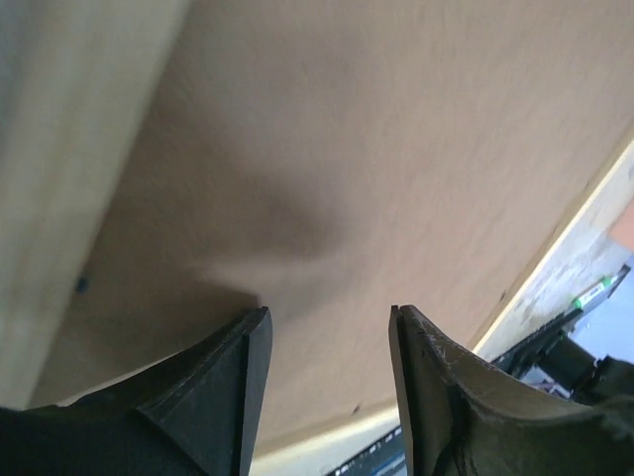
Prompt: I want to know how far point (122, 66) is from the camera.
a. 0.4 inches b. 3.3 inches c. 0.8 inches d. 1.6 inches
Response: b

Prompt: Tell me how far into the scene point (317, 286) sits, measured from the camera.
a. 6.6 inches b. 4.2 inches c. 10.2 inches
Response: a

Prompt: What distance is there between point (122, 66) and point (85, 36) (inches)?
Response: 0.3 inches

